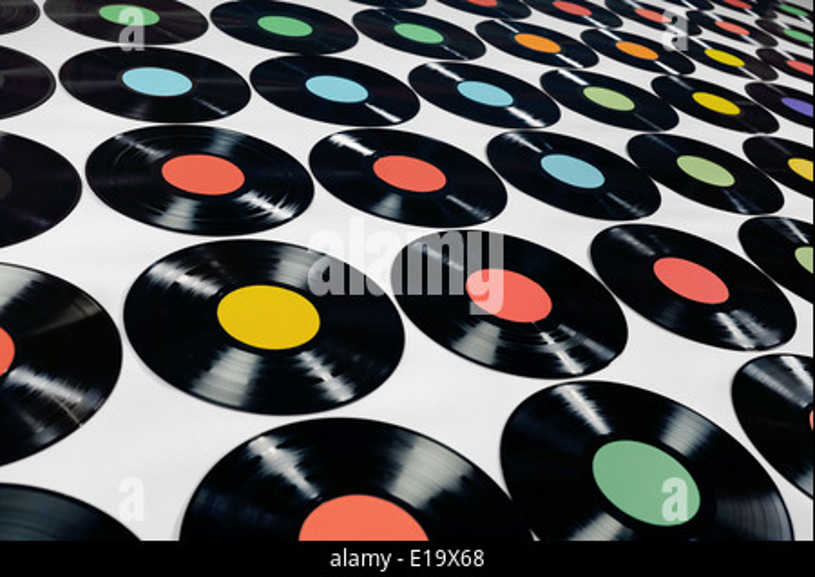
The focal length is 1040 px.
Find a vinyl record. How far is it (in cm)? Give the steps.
Pixel: (348, 491)
Endpoints: (200, 483), (511, 501)
Apparent size = √((511 − 200)² + (501 − 483)²) = 312 px
Real size ≈ 27.0 cm
Depth = focal length × real size / apparent size = 1040 × 27.0 / 312 = 90.0 cm
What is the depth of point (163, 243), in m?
1.122
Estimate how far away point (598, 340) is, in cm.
116.2
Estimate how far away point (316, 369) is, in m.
1.000
